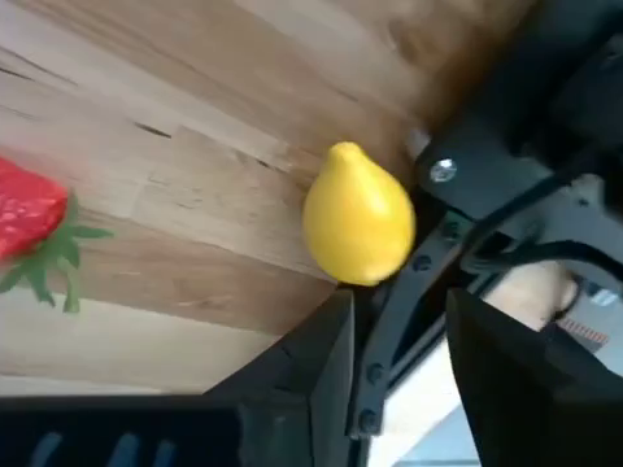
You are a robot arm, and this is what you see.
If the robot exchanged the positions of the red strawberry near (x=1, y=209) and the yellow lemon near (x=358, y=230), would the yellow lemon near (x=358, y=230) appear on the right or left of the red strawberry near (x=1, y=209)?
Answer: left
If the yellow lemon near (x=358, y=230) and the red strawberry near (x=1, y=209) swapped places, would the yellow lemon near (x=358, y=230) end up farther left in the picture?
Answer: yes
